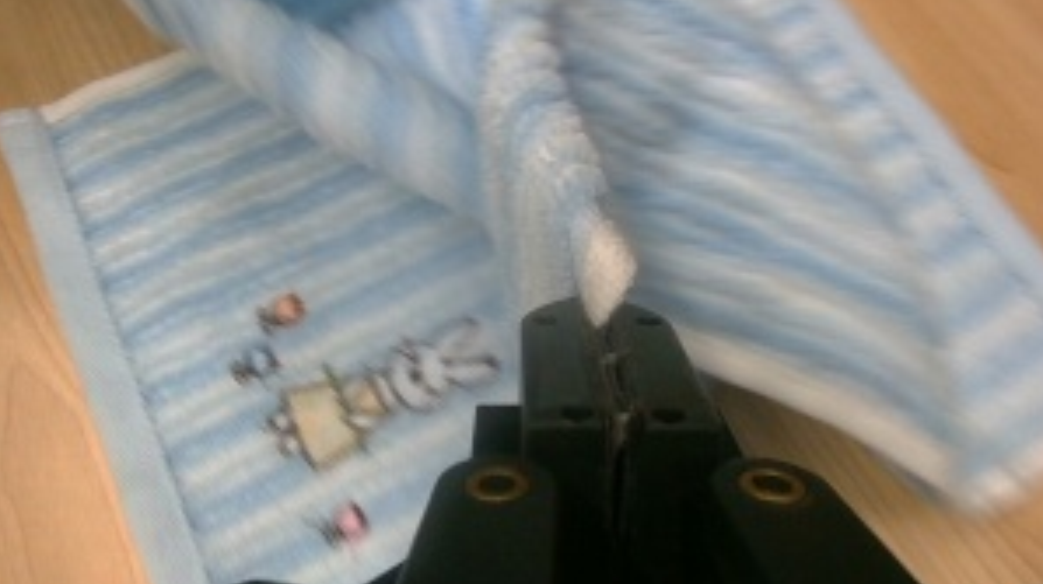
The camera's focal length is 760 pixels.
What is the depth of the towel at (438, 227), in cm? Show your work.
Physical size ≈ 27.8 cm
Opposite edges: (50, 280), (962, 156)
Apparent size = √((962 − 50)² + (280 − 156)²) = 920 px
Depth = focal length × physical size / apparent size = 760 × 27.8 / 920 = 23.0 cm
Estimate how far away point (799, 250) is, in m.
0.214
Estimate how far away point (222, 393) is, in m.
0.206
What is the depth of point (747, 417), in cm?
20.8
